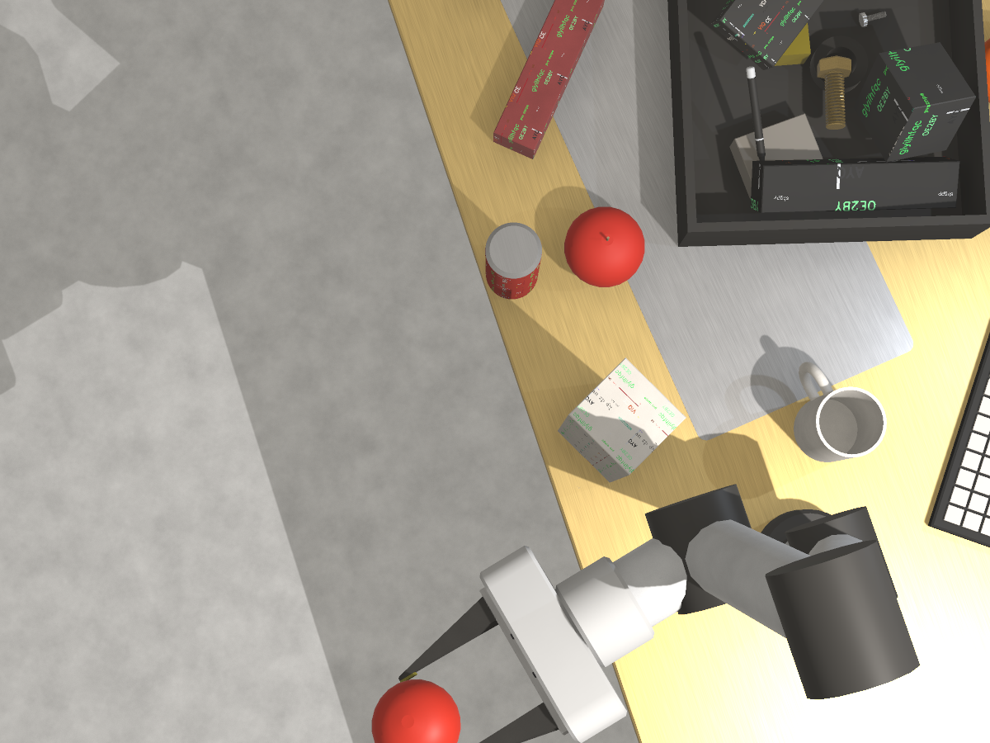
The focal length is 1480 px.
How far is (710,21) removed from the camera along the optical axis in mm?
1531

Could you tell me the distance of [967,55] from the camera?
148.0 cm

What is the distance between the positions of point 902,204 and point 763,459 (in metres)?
0.288

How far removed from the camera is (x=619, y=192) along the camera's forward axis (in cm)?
151.5

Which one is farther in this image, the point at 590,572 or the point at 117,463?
the point at 117,463

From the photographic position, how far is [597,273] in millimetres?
1445

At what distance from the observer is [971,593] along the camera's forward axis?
147.3cm

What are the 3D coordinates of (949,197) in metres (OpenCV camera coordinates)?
(0.453, -0.173, 1.471)

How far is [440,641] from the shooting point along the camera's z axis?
3.835 ft

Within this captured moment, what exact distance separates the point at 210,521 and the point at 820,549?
4.591 feet

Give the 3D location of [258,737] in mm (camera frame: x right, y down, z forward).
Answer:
(-376, 582, 2351)

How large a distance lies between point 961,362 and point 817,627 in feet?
2.131

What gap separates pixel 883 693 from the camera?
146.3 centimetres

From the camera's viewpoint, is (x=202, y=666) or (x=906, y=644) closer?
(x=906, y=644)

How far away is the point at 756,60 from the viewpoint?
148.7cm

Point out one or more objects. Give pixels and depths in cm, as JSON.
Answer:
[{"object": "bolt", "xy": [834, 88], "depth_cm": 147.8}, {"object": "box", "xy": [913, 101], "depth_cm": 139.6}]

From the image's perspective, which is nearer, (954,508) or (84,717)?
(954,508)

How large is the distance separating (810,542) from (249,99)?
1.484 m
